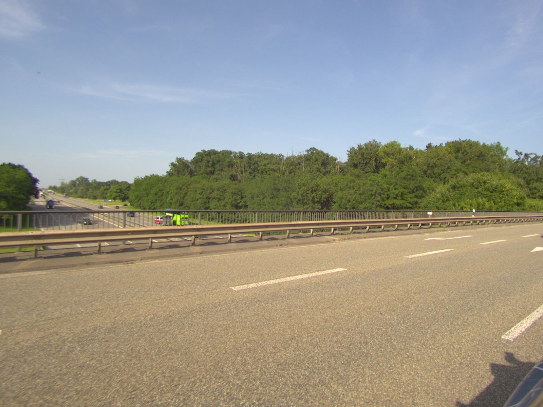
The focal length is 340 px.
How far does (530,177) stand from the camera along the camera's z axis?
56.4 m

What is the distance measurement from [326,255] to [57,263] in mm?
6566

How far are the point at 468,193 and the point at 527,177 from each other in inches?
890

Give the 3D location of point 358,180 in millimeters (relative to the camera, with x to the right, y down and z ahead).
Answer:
(15616, -3944, 59867)

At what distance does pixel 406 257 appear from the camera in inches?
366

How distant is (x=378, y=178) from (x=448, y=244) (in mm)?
48923

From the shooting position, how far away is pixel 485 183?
43.7 m

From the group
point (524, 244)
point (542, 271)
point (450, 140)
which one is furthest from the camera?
point (450, 140)

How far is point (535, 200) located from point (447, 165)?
23.0 meters

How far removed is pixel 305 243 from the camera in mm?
12298

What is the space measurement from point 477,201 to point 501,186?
4.17 metres

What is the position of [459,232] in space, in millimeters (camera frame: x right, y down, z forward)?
(10330, 1512, 18410)

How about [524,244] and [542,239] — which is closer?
[524,244]

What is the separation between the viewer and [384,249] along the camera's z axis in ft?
35.0

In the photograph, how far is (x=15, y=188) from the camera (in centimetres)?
7452

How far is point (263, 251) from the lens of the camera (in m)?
10.2

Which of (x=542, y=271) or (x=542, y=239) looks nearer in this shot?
(x=542, y=271)

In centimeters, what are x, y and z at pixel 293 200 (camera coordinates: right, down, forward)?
(472, -61, 7347)

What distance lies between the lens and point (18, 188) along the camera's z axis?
76.2 meters

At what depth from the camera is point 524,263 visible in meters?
8.52

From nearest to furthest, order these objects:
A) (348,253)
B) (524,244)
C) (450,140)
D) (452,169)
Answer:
(348,253) < (524,244) < (452,169) < (450,140)

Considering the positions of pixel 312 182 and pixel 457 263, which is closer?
pixel 457 263

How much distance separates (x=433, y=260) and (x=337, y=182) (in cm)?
5990
